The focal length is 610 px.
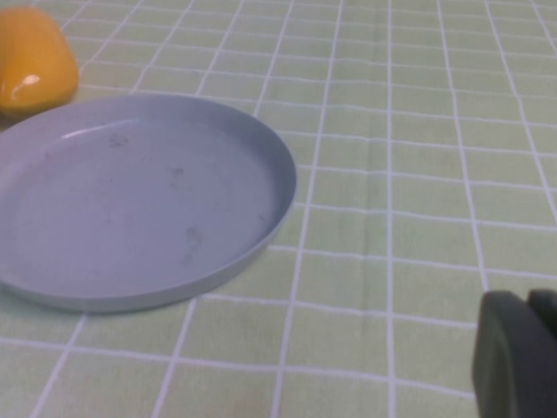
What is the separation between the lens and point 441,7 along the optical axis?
0.597 m

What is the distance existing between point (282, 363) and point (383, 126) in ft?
0.704

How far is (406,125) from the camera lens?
43.5 centimetres

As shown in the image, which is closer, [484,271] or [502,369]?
[502,369]

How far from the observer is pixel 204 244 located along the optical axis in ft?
1.095

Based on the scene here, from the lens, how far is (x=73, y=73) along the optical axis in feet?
1.429

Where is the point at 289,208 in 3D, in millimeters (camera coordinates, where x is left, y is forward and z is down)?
(-6, 339, 0)

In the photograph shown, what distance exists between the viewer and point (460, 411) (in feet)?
0.854

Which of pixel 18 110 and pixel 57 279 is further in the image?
pixel 18 110

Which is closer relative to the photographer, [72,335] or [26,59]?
[72,335]

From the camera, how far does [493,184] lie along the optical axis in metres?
0.387

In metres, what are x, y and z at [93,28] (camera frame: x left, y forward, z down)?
(0.158, 0.541, -0.154)

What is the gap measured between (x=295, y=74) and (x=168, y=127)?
124 mm

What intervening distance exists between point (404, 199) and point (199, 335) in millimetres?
155

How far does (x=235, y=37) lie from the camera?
0.535 m

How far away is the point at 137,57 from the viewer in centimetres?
50.3

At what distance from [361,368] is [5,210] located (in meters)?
0.214

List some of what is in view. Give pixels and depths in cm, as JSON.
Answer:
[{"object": "mango-like fruit", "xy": [25, 58], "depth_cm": 40.8}, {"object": "grey-blue plate", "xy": [125, 206], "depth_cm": 35.6}]
